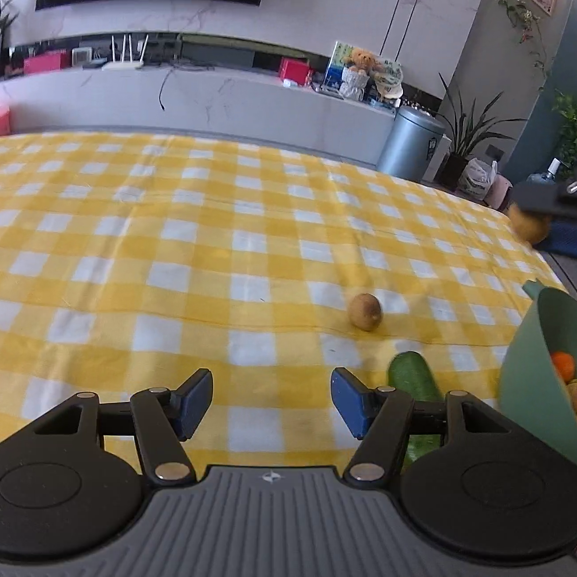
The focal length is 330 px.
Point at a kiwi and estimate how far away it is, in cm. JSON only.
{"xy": [365, 312], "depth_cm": 23.8}
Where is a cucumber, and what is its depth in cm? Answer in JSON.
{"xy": [414, 382], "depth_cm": 18.8}
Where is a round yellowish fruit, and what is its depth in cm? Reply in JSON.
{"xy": [529, 227], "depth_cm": 12.7}
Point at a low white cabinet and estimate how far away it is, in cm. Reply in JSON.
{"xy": [181, 102], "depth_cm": 135.3}
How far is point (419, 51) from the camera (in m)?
1.376
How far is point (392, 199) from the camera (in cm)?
43.2
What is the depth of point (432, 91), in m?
1.559
